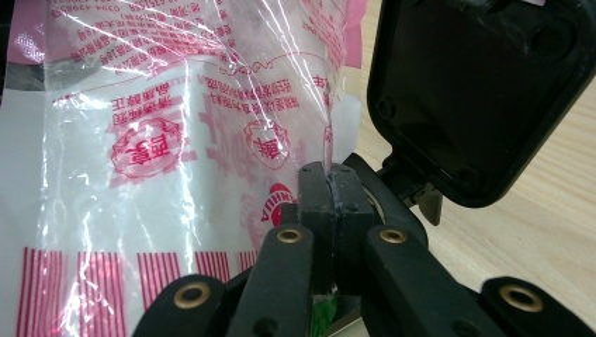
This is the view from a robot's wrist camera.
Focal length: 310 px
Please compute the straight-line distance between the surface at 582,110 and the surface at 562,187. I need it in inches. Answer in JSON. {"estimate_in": 3.1}
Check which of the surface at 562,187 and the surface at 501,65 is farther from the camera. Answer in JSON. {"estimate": "surface at 562,187"}
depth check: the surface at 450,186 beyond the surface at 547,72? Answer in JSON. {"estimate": true}
